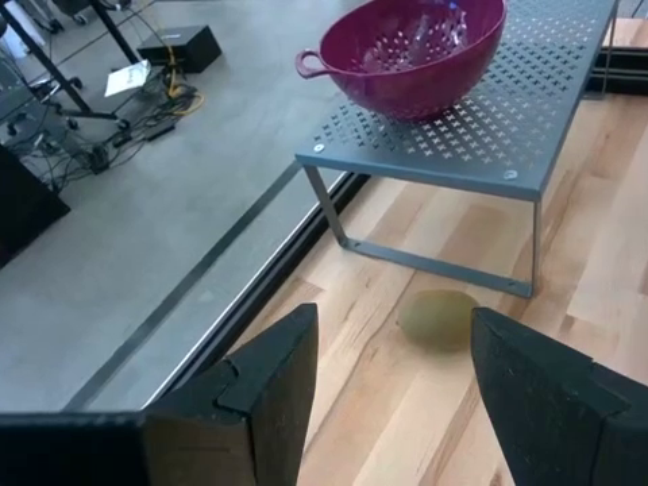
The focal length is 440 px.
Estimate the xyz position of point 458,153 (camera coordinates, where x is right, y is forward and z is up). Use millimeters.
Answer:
(105, 334, 70)

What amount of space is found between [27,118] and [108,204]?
2.220ft

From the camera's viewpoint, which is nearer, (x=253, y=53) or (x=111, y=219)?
(x=111, y=219)

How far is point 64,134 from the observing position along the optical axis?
2.60 m

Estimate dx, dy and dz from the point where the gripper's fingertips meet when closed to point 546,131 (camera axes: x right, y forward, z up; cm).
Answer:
(15.0, 21.0, 10.4)

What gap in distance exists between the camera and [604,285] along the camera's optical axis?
0.37 metres

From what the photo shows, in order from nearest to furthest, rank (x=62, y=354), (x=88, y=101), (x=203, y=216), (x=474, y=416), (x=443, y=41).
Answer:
(x=474, y=416) < (x=443, y=41) < (x=62, y=354) < (x=203, y=216) < (x=88, y=101)

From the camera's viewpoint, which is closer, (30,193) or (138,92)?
(30,193)

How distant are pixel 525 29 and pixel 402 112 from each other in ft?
0.61

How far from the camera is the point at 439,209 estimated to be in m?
0.49

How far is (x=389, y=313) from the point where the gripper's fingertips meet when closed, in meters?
0.32

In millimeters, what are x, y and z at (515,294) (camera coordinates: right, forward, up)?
(175, 388, -47)

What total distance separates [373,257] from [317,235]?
0.256ft

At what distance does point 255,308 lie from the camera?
47.4cm

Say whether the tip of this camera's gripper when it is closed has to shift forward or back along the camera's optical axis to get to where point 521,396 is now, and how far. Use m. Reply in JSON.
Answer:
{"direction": "back", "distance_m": 0.031}

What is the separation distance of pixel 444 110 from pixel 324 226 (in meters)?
0.20

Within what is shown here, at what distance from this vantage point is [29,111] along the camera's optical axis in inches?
98.34

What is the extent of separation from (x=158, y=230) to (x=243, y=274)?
63.3 centimetres

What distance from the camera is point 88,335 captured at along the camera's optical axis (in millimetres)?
1826

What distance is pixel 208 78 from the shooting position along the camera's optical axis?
10.220 ft

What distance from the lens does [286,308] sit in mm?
468

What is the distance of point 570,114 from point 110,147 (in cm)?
295.3

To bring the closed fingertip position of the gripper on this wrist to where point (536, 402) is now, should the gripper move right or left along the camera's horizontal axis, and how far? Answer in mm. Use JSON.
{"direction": "right", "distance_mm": 19}

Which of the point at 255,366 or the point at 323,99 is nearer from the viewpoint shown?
the point at 255,366

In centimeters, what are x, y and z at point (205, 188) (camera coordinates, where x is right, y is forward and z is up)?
(-58.9, 224.7, 27.5)

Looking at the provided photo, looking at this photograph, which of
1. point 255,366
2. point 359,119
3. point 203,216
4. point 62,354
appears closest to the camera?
point 255,366

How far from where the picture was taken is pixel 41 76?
3.10 meters
